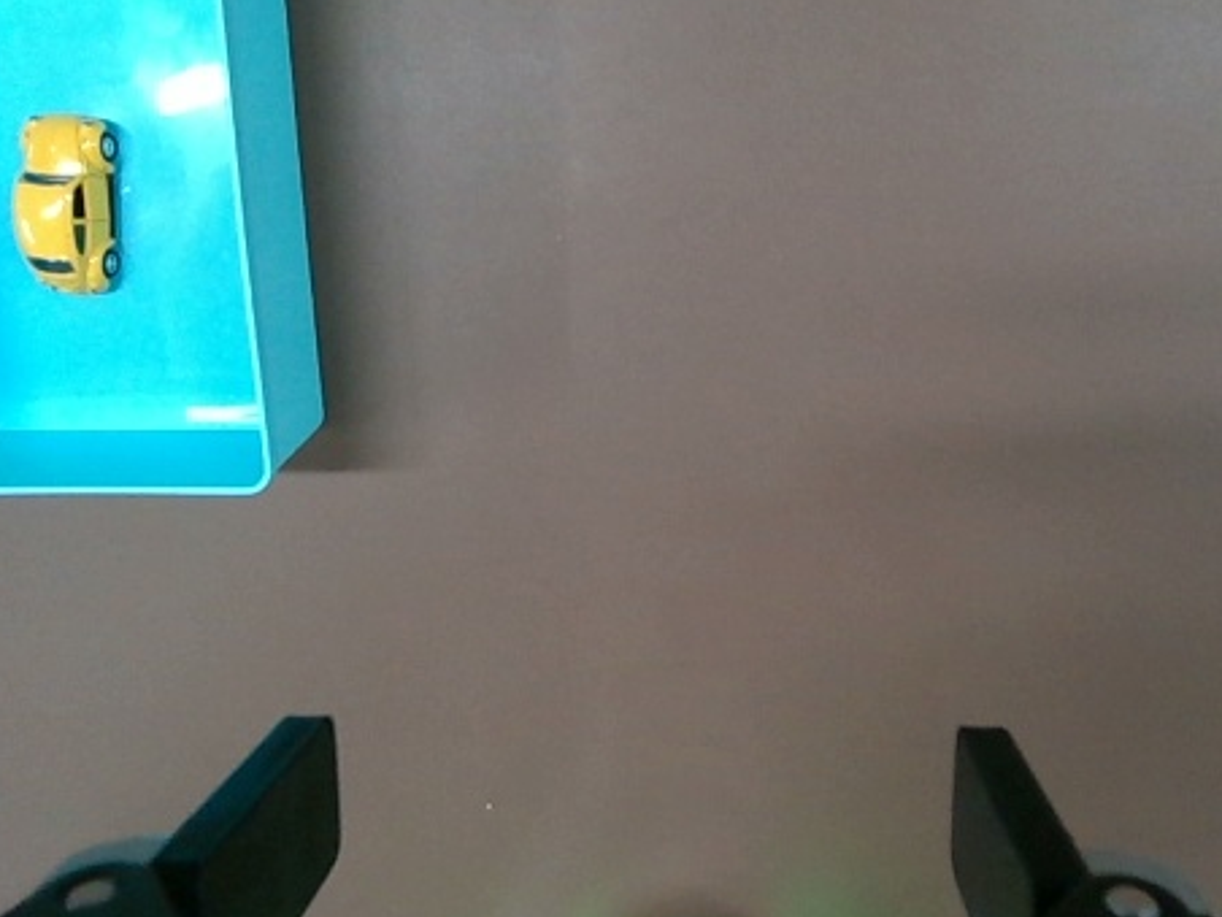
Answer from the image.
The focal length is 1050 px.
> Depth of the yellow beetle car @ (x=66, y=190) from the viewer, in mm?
Looks like 604 mm.
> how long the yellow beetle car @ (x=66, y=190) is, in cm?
Probably 10.3 cm.
